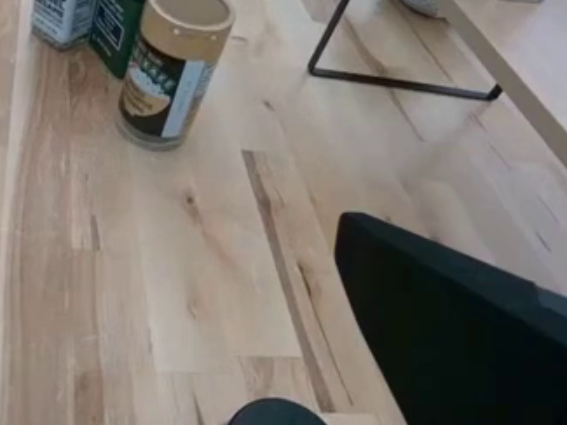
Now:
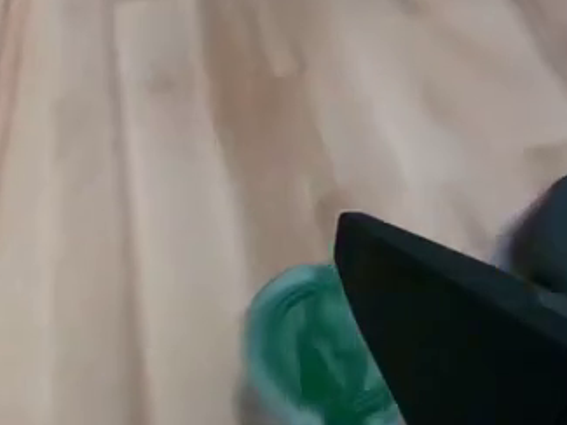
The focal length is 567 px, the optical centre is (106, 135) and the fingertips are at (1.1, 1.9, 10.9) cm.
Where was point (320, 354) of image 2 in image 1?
out of view
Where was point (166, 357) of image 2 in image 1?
out of view
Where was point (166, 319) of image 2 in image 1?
out of view
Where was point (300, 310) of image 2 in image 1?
out of view
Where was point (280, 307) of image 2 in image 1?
out of view
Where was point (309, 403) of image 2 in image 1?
out of view
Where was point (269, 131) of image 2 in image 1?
[53, 300]
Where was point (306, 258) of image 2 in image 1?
out of view
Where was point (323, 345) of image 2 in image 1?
out of view
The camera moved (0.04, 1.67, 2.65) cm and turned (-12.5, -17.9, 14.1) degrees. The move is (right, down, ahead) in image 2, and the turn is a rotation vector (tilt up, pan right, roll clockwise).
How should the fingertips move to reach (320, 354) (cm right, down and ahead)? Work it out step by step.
In image 1: out of view, so can't triangulate
Estimated depth ≈ 14.3 cm
Right of the camera = (x - centre x) · depth / focal length = (320 - 106) · 14.3 / 567 = 5.4 cm
Down from the camera = (y - centre y) · depth / focal length = (354 - 135) · 14.3 / 567 = 5.5 cm
From the fingertips = (right, down, depth) - fingertips = (5.4, 5.5, 14.3) - (1.1, 1.9, 10.9) = (4.3, 3.6, 3.4) cm
Would the fingertips close on that exact spot? no
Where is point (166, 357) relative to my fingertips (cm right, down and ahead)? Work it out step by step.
In image 1: out of view, so can't triangulate
Estimated depth ≈ 25.2 cm
Right of the camera = (x - centre x) · depth / focal length = (166 - 106) · 25.2 / 567 = 2.7 cm
Down from the camera = (y - centre y) · depth / focal length = (357 - 135) · 25.2 / 567 = 9.9 cm
From the fingertips = (right, down, depth) - fingertips = (2.7, 9.9, 25.2) - (1.1, 1.9, 10.9) = (1.6, 8.0, 14.3) cm
Would the fingertips close on that exact spot? no
